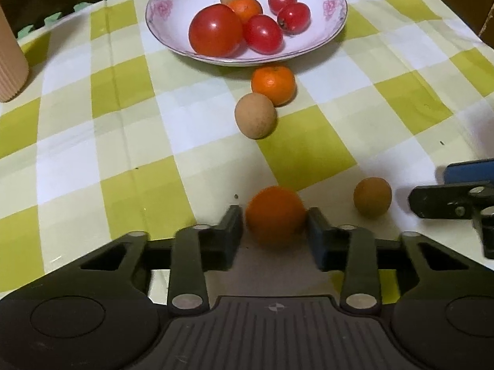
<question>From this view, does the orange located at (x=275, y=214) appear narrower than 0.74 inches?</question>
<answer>No.</answer>
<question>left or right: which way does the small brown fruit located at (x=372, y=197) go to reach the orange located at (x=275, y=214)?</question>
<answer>Left.</answer>
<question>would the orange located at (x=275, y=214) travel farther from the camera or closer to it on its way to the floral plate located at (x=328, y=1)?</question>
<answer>Farther.</answer>
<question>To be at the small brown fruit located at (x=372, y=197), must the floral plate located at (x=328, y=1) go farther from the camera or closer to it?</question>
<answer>Closer.</answer>
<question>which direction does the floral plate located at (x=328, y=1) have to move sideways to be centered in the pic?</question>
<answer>Left.</answer>
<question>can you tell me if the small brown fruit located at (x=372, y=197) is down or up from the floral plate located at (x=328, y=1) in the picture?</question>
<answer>Down.</answer>
